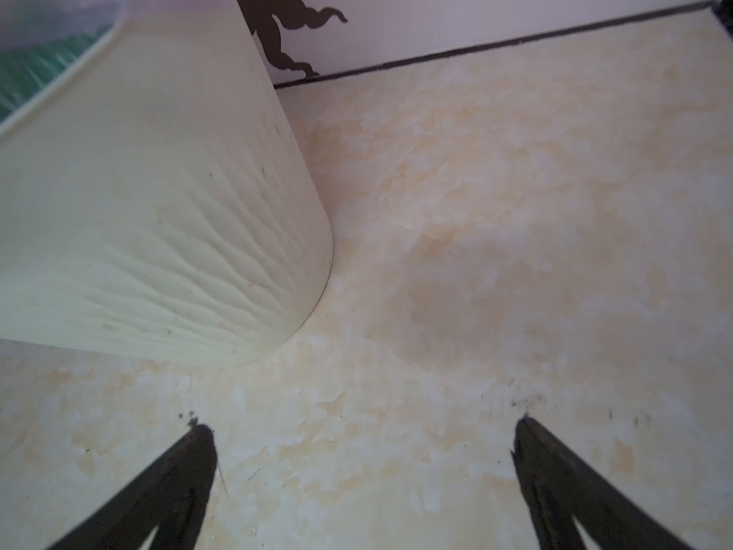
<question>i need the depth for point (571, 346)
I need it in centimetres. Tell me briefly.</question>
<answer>Seen from the camera, point (571, 346) lies at a depth of 25.1 cm.</answer>
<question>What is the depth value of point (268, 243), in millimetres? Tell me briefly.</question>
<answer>In this image, the depth of point (268, 243) is roughly 208 mm.</answer>
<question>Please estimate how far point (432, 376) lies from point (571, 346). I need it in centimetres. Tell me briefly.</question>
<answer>Measured point to point, point (432, 376) and point (571, 346) are 11.3 cm apart.</answer>
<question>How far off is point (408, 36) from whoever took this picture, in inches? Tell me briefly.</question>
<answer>From the viewpoint of this photo, point (408, 36) is 17.2 in away.</answer>
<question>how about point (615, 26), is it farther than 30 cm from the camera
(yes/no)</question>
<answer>Yes</answer>
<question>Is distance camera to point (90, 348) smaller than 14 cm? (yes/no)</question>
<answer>No</answer>
